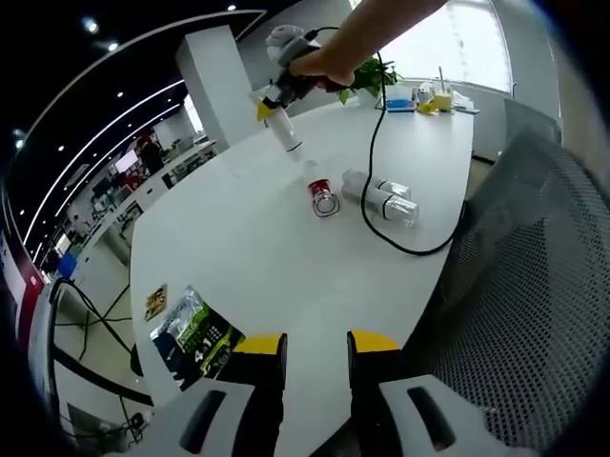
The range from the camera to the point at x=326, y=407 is 13 centimeters.
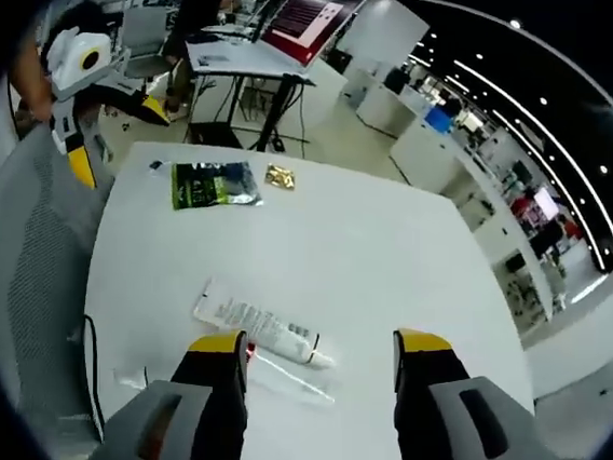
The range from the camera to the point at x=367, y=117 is 329 centimeters.
